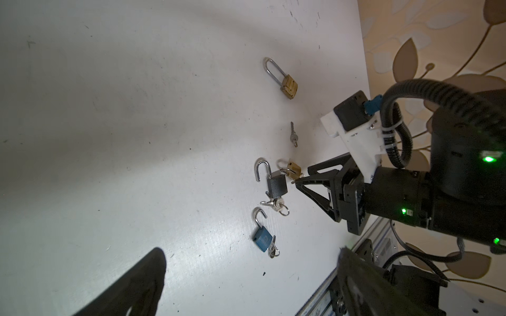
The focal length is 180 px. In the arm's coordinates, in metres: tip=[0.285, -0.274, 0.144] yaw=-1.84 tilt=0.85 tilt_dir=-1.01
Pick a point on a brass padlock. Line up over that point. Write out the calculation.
Brass padlock: at (288, 86)
Going straight down, the gripper lands at: (179, 218)
Gap right in the picture ≈ 0.162 m
Gap up in the picture ≈ 0.188 m
Picture right, in the arm's axes = (cos(yaw), sin(yaw)) = (cos(-1.84), sin(-1.84)) = (-0.266, -0.964)
Picture up, in the arm's axes = (-sin(yaw), cos(yaw)) = (0.964, -0.266)
Move = gap right · picture right + gap up · picture up = 0.162 · (-0.266, -0.964) + 0.188 · (0.964, -0.266) = (0.138, -0.206) m
Target = tip + move = (0.285, -0.274) + (0.138, -0.206) = (0.423, -0.480) m
Length of the move = √(0.138² + (-0.206)²) = 0.248 m
Lined up already (within 0.02 m)? 0.248 ≥ 0.02, so no
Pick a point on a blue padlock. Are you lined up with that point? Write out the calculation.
Blue padlock: at (262, 238)
Going straight down, the gripper lands at: (179, 218)
Gap right in the picture ≈ 0.112 m
Gap up in the picture ≈ -0.038 m
Picture right, in the arm's axes = (cos(yaw), sin(yaw)) = (cos(-1.84), sin(-1.84)) = (-0.266, -0.964)
Picture up, in the arm's axes = (-sin(yaw), cos(yaw)) = (0.964, -0.266)
Move = gap right · picture right + gap up · picture up = 0.112 · (-0.266, -0.964) + (-0.038) · (0.964, -0.266) = (-0.066, -0.098) m
Target = tip + move = (0.285, -0.274) + (-0.066, -0.098) = (0.219, -0.372) m
Length of the move = √((-0.066)² + (-0.098)²) = 0.118 m
Lined up (within 0.02 m)? 0.118 ≥ 0.02, so no
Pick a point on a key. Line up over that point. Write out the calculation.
Key: at (294, 137)
Going straight down, the gripper lands at: (179, 218)
Gap right in the picture ≈ 0.187 m
Gap up in the picture ≈ 0.111 m
Picture right, in the arm's axes = (cos(yaw), sin(yaw)) = (cos(-1.84), sin(-1.84)) = (-0.266, -0.964)
Picture up, in the arm's axes = (-sin(yaw), cos(yaw)) = (0.964, -0.266)
Move = gap right · picture right + gap up · picture up = 0.187 · (-0.266, -0.964) + 0.111 · (0.964, -0.266) = (0.057, -0.210) m
Target = tip + move = (0.285, -0.274) + (0.057, -0.210) = (0.342, -0.484) m
Length of the move = √(0.057² + (-0.210)²) = 0.218 m
Lined up already (within 0.02 m)? 0.218 ≥ 0.02, so no
